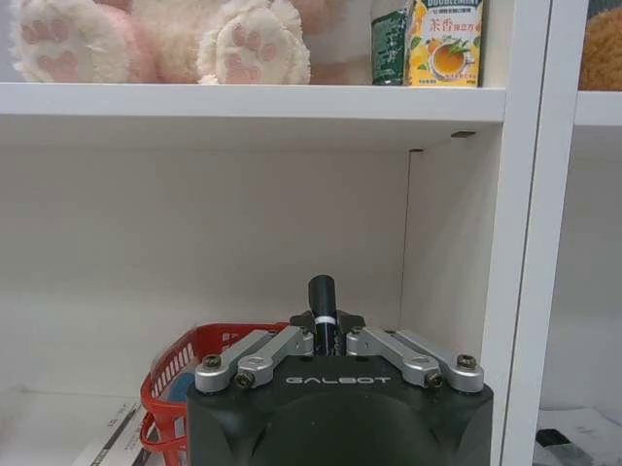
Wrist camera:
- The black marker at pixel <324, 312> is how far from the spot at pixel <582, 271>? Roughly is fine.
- 16 inches
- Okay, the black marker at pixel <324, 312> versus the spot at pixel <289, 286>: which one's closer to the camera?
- the black marker at pixel <324, 312>
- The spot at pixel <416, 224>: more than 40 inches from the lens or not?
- no
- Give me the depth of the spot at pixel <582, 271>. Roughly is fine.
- 18 inches
